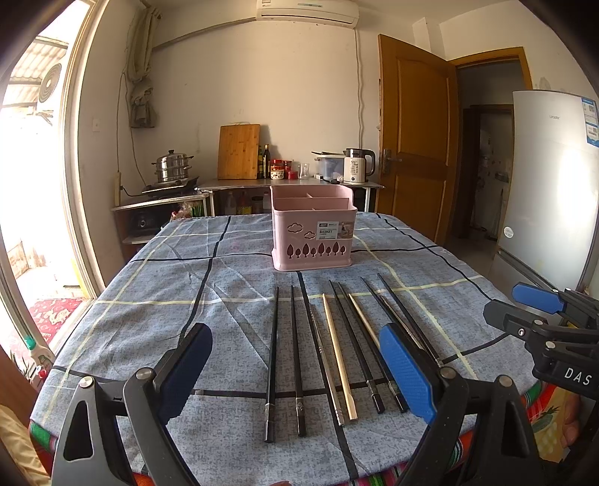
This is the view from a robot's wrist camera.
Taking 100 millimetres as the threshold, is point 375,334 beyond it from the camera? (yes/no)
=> Yes.
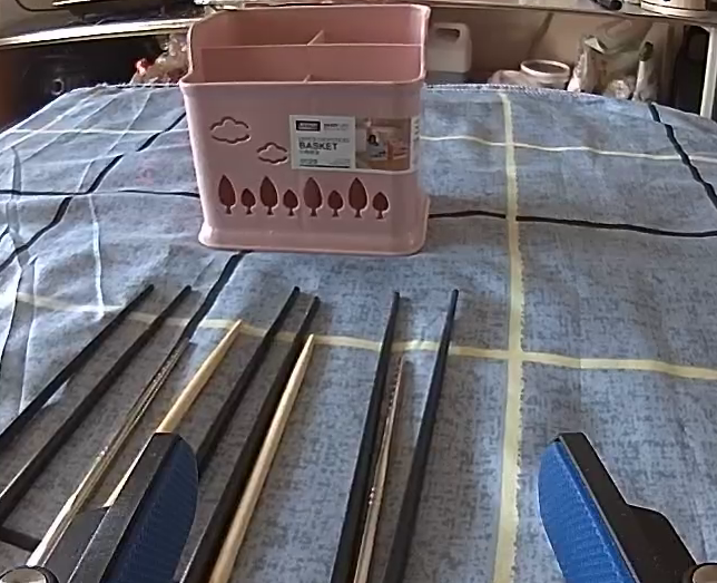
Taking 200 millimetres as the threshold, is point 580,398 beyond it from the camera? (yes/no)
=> Yes.
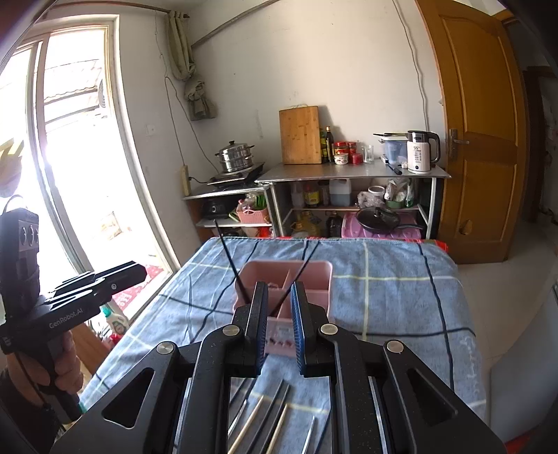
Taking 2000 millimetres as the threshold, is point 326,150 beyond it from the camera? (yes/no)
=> No.
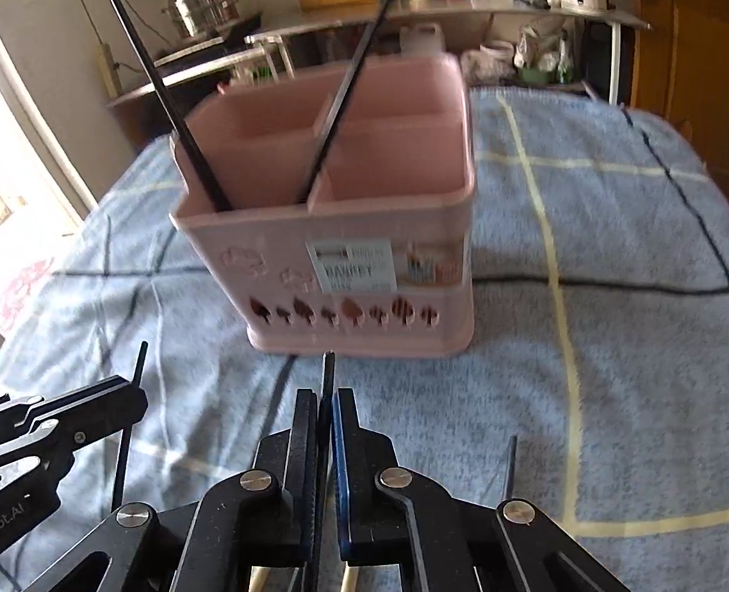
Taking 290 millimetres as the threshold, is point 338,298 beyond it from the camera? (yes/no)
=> No.
